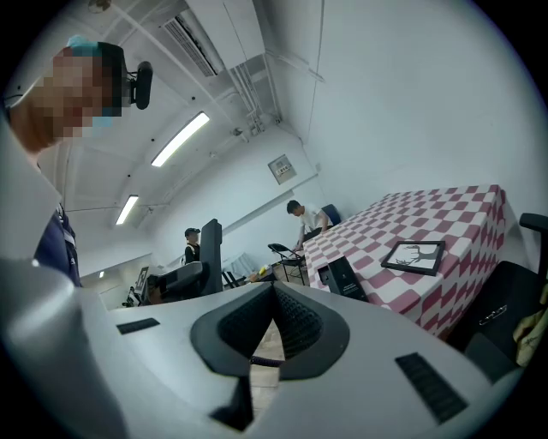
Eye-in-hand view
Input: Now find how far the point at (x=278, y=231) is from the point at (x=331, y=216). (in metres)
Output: about 1.291 metres
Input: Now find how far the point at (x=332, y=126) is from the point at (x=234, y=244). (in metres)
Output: about 3.077 metres
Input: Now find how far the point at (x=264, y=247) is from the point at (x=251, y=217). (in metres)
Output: about 0.775 metres
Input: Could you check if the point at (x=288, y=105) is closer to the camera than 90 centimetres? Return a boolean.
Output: false
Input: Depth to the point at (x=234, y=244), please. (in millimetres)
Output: about 3159 millimetres
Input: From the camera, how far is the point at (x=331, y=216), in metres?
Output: about 2.039 metres
